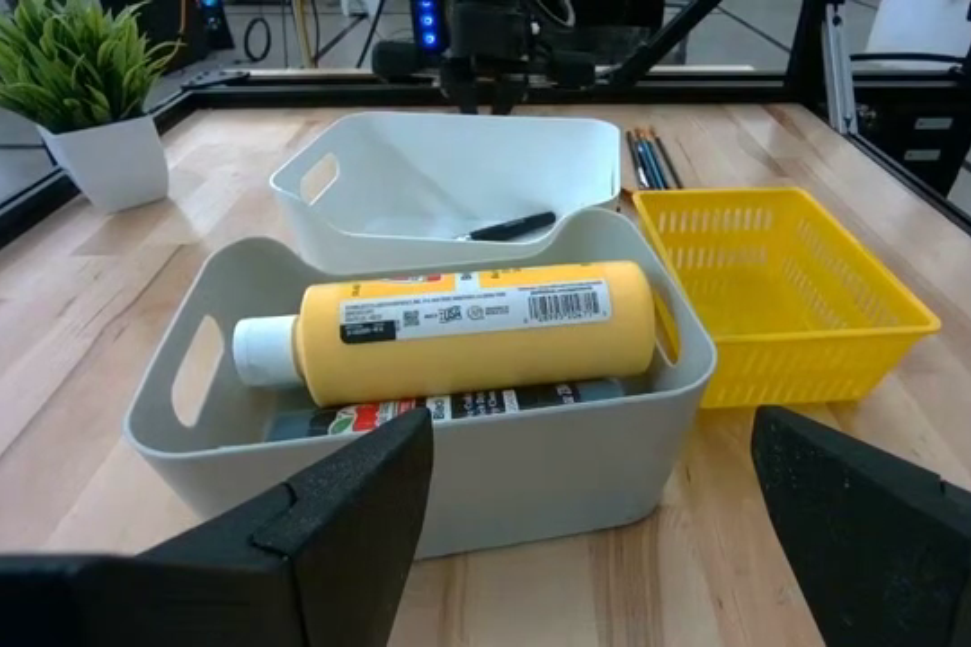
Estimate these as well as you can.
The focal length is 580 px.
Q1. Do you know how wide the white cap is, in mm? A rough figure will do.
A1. ~23 mm.

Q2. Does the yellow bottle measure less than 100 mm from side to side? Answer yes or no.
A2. Yes.

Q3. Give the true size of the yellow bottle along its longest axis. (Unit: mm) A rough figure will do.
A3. ~165 mm.

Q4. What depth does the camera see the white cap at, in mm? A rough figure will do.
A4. ~226 mm.

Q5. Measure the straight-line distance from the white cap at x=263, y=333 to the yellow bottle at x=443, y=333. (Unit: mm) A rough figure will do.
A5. ~72 mm.

